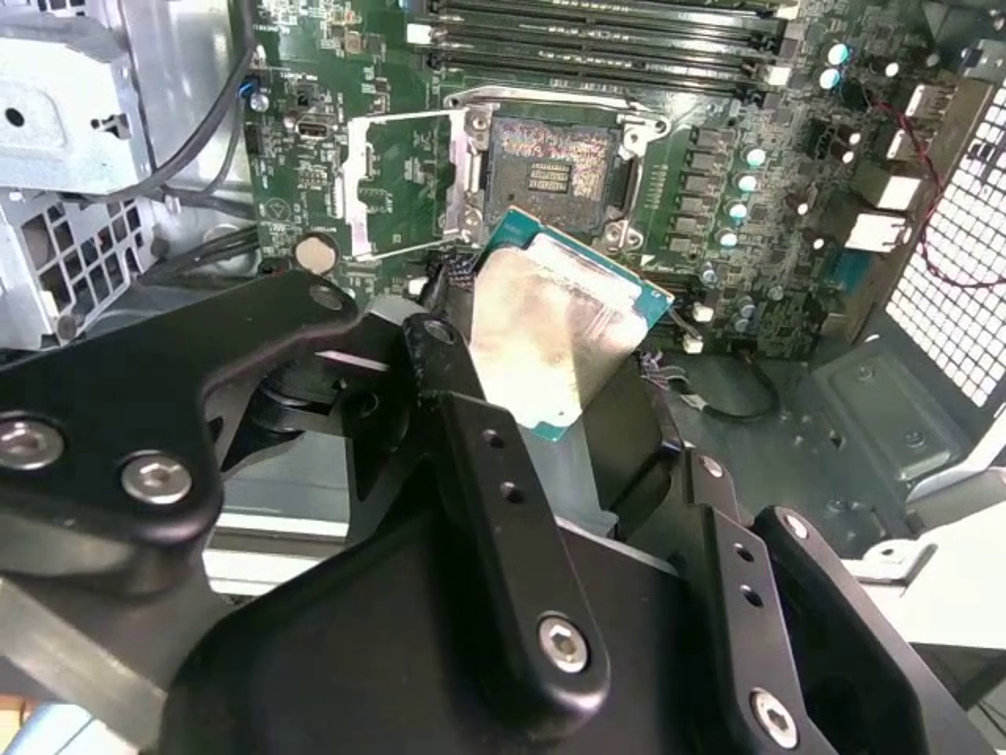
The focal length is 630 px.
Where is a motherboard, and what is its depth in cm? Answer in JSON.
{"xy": [708, 142], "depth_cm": 28.1}
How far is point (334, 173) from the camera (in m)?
0.297
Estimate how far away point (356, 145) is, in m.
0.243
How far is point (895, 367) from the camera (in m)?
0.274
